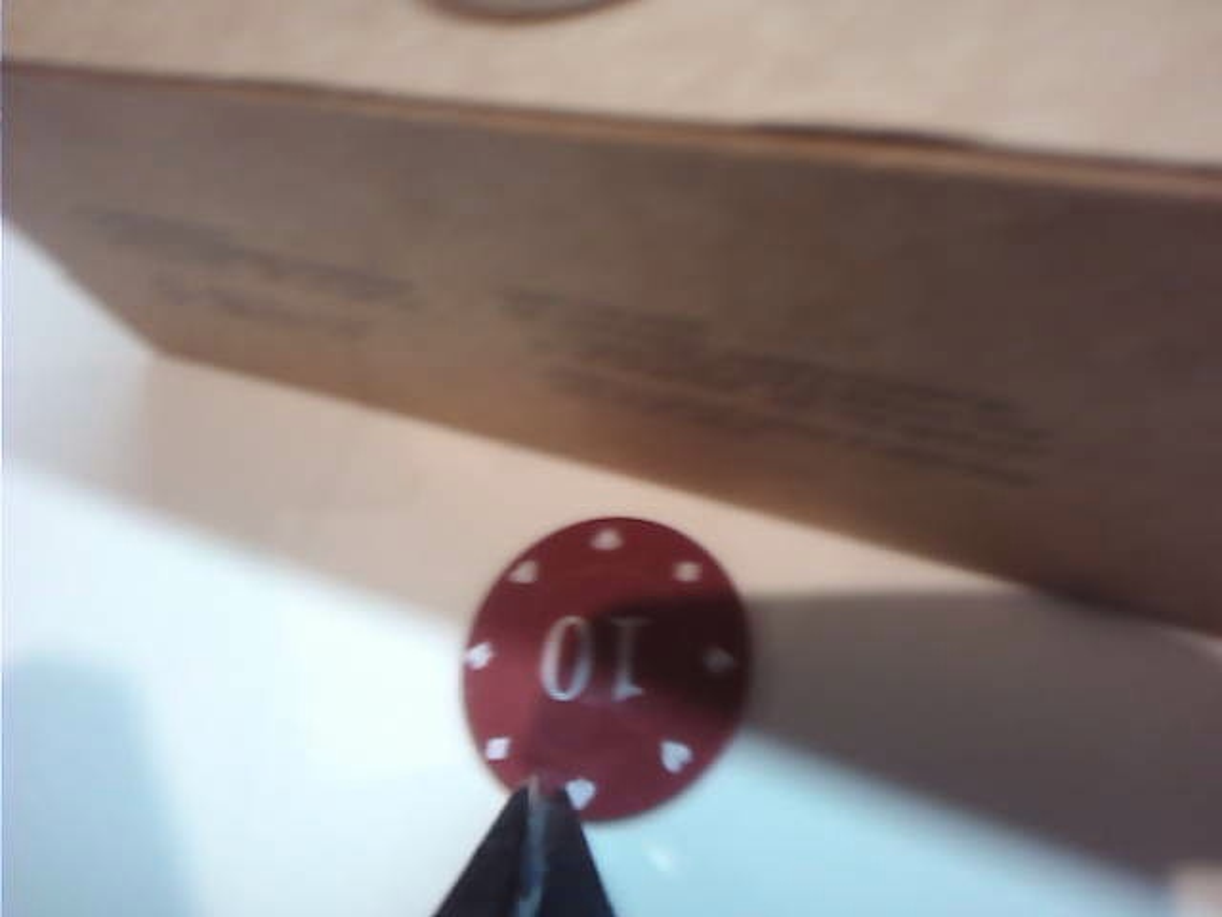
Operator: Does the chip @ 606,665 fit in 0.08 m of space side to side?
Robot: Yes
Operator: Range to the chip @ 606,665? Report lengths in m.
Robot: 0.112
